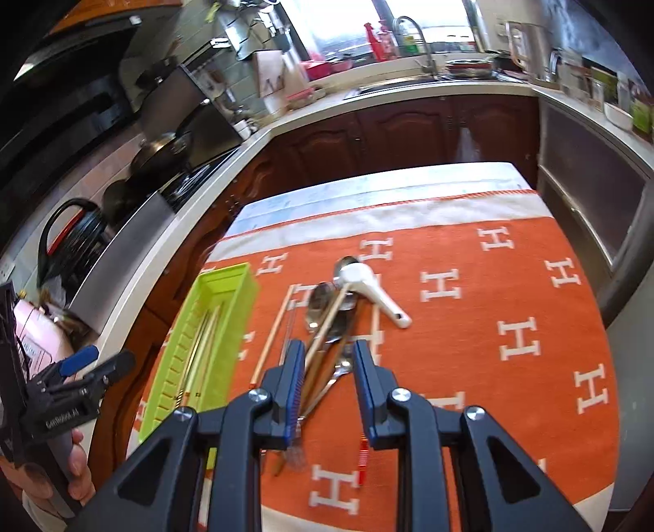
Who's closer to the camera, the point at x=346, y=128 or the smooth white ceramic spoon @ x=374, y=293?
smooth white ceramic spoon @ x=374, y=293

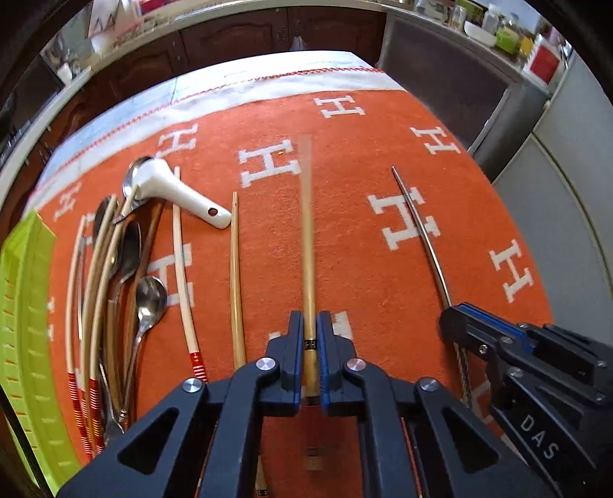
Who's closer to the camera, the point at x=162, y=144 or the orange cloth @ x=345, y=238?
orange cloth @ x=345, y=238

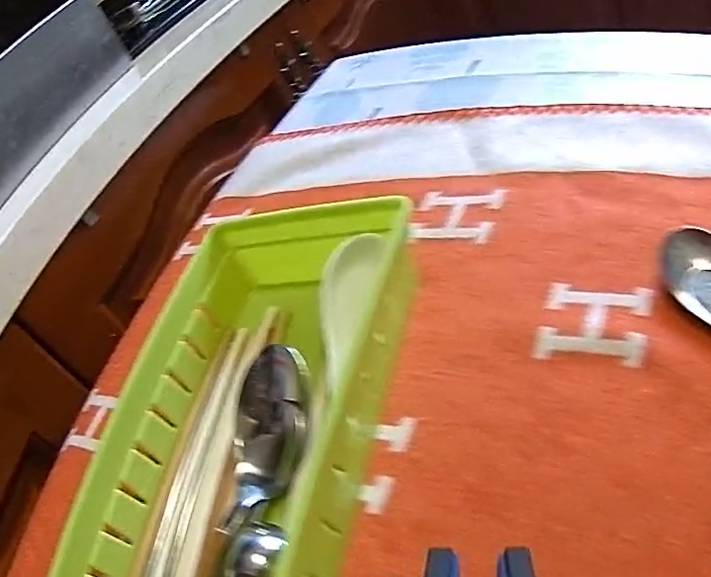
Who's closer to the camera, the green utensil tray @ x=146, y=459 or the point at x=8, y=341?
green utensil tray @ x=146, y=459

